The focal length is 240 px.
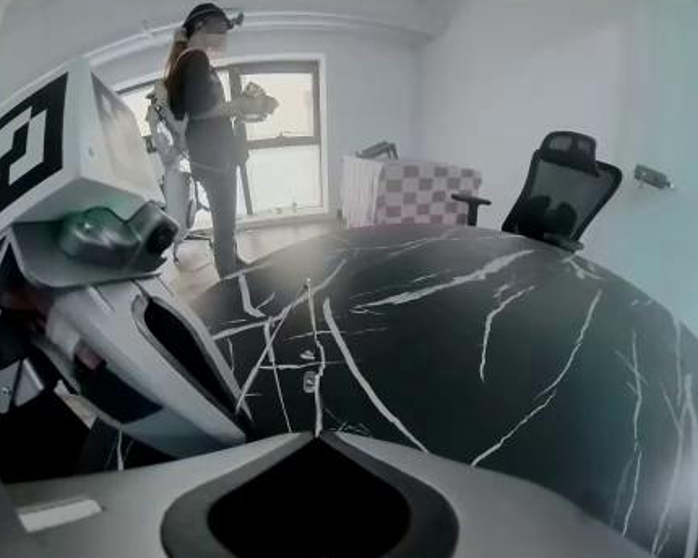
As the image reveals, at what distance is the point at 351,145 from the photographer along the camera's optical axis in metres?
2.719

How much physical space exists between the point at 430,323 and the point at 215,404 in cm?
19.7

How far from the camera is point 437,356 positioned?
0.192 metres

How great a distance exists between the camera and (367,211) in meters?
1.446

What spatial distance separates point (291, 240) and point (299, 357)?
237.7 centimetres

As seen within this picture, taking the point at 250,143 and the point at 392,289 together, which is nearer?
the point at 392,289

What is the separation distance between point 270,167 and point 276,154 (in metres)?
0.173

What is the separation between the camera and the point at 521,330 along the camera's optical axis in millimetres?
223

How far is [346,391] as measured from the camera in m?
0.160

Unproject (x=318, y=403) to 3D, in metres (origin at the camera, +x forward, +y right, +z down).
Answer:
(0.151, -0.019, 0.084)

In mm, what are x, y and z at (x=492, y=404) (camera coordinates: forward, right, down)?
(151, 106, 87)

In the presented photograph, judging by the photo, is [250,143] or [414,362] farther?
[250,143]

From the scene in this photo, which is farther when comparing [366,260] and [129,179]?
[366,260]

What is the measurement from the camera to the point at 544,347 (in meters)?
0.201

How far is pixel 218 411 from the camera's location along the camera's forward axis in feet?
0.295

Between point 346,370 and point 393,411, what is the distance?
0.047 meters

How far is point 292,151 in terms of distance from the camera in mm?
2774

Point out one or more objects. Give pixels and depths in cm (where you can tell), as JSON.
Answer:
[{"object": "glasses", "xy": [301, 364]}, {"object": "black office chair", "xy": [560, 188]}, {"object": "checked seat", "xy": [414, 192], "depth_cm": 131.9}, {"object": "person", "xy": [210, 115]}]
